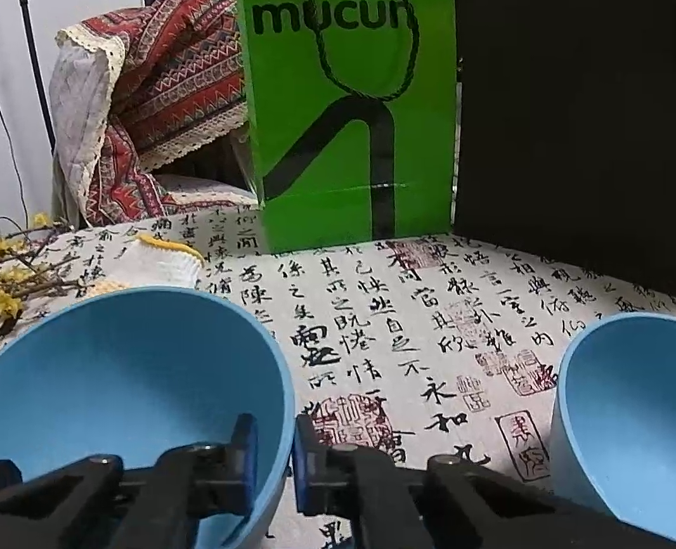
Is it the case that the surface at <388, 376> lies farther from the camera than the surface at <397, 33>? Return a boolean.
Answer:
false
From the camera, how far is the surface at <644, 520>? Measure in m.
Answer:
The surface at <644, 520> sits about 0.183m away.
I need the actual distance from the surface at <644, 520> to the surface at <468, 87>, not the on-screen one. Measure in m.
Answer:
I'd say 0.342m.
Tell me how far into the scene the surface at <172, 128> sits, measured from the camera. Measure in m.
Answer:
The camera is 0.870m from the surface at <172, 128>.
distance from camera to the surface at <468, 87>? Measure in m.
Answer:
Approximately 0.372m.
